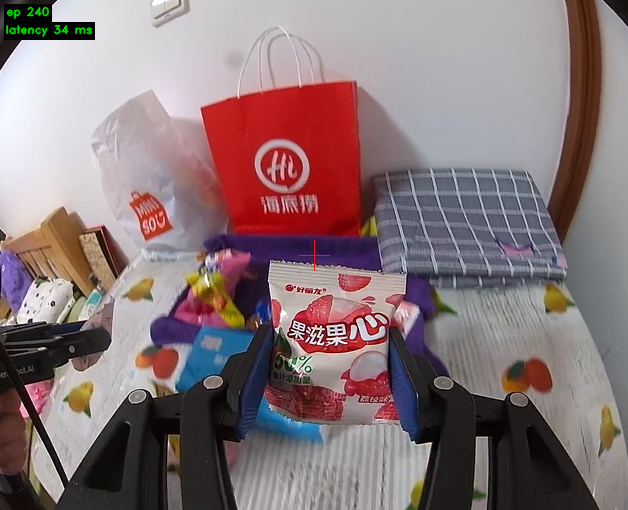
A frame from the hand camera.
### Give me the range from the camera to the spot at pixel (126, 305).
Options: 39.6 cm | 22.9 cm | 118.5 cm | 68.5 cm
39.6 cm

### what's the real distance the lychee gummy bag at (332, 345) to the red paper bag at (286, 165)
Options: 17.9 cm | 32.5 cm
32.5 cm

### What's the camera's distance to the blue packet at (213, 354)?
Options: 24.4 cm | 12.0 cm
24.4 cm

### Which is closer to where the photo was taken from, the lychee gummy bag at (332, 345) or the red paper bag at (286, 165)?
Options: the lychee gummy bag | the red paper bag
the lychee gummy bag

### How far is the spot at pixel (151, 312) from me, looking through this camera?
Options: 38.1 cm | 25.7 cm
38.1 cm

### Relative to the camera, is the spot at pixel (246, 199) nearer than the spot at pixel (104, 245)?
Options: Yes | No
Yes

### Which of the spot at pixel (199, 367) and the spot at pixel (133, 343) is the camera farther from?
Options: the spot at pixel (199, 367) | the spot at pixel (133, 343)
the spot at pixel (133, 343)

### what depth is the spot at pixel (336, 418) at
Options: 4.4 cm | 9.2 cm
9.2 cm

